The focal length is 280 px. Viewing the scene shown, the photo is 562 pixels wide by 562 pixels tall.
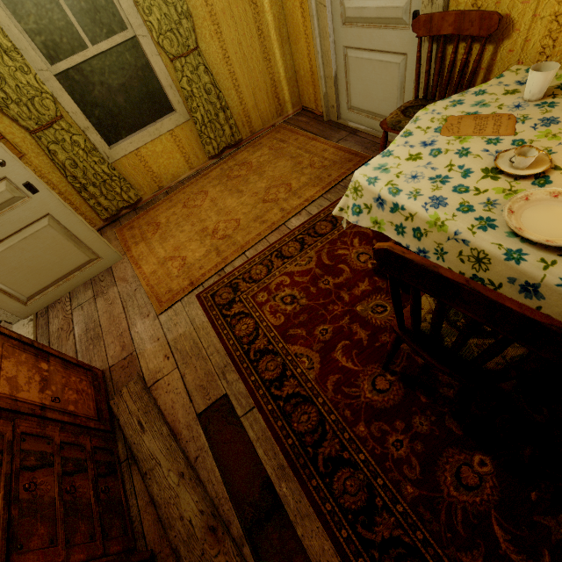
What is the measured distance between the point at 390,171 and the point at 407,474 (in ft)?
4.94

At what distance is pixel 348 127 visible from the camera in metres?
3.43

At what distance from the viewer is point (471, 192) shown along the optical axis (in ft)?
3.92

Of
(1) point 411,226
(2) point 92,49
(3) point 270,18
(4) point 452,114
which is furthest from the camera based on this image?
(3) point 270,18

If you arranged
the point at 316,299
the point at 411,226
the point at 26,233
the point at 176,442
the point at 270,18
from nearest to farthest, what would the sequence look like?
the point at 411,226
the point at 176,442
the point at 316,299
the point at 26,233
the point at 270,18

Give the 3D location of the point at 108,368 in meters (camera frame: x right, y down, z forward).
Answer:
(-1.38, 0.70, 2.25)

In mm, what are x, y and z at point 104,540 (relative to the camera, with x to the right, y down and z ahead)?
(-866, 1270, 1375)

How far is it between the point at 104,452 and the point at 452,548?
75.3 inches

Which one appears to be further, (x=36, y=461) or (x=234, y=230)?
(x=234, y=230)

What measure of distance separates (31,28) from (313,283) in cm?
321

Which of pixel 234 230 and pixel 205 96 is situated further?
pixel 205 96

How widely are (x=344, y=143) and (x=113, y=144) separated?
2.62m

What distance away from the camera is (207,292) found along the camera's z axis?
7.97ft

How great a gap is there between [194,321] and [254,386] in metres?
0.79

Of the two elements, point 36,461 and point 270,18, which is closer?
point 36,461

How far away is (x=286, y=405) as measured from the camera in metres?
1.72

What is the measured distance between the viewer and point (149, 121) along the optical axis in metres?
3.21

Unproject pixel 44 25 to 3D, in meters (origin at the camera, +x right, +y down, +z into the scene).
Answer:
(-2.03, -2.19, 2.41)

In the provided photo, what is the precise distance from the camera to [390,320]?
6.11ft

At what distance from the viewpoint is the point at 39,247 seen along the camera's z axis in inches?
99.3

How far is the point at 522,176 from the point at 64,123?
3.62 meters

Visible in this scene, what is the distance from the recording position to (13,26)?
7.44 ft

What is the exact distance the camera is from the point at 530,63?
5.70 feet
